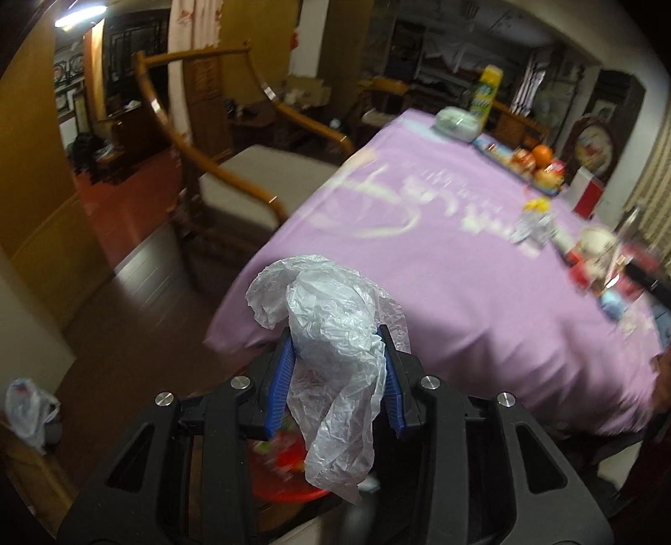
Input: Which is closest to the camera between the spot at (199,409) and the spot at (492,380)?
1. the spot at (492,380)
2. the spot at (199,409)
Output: 2
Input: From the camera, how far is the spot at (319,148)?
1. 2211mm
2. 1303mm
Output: 1
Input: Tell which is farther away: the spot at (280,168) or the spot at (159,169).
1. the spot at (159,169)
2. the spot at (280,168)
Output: 1
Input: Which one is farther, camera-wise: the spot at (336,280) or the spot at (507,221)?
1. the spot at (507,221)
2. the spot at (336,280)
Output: 1
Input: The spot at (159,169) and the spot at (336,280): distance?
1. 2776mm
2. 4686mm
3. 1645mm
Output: 1
